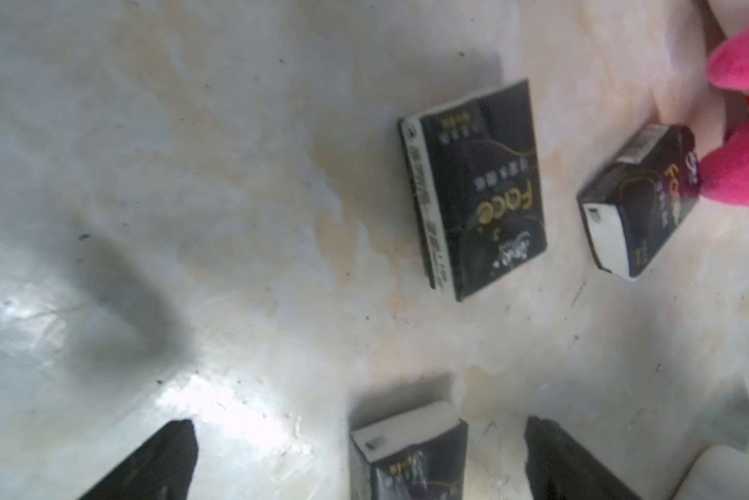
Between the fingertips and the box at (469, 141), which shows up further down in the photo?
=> The fingertips
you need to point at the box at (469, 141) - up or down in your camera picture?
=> Up
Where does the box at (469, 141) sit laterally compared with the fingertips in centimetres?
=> Right 3.3 centimetres
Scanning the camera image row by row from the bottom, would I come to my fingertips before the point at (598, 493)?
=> No
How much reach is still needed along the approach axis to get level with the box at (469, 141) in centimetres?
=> Approx. 5.3 centimetres
